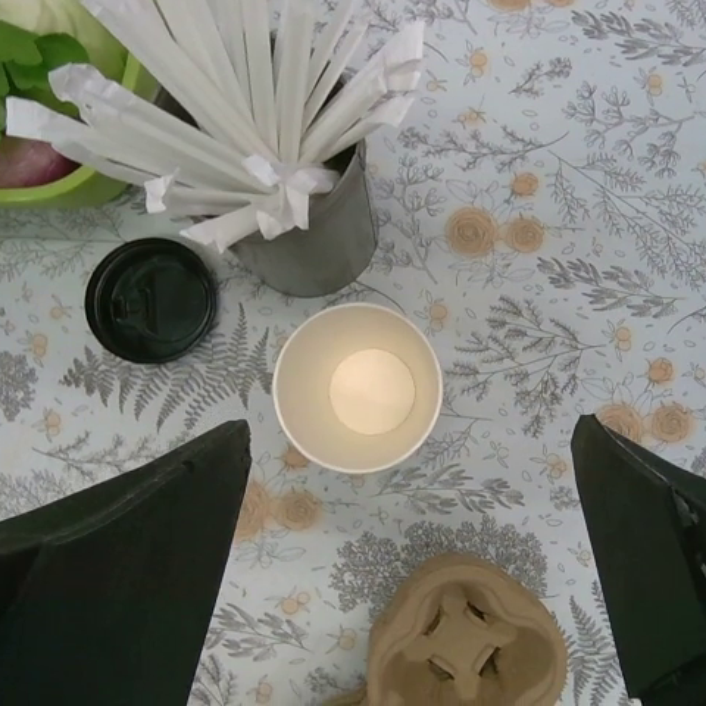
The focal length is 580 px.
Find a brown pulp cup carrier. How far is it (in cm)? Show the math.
Location: (464, 636)
Endpoints: (372, 629), (558, 629)
Size in pixels = 558 - 372 = 186 px
Actual size: about 10.9 cm
Distance from the camera = focal length * actual size / size in pixels = 580 * 10.9 / 186 = 34.0 cm
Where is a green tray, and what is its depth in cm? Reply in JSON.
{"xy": [84, 187], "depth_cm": 36.6}
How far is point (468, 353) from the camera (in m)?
0.429
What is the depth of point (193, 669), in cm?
11.4
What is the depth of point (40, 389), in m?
0.423
